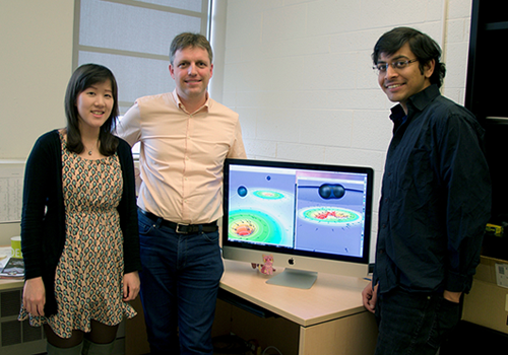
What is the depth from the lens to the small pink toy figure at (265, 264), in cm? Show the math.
Opposite edges: (251, 264), (273, 264)
Real size across the view ≈ 9.4 cm
Apparent size = 273 − 251 = 22 px
Focal length ≈ 440 px
Distance = focal length × real size / apparent size = 440 × 9.4 / 22 = 188.0 cm
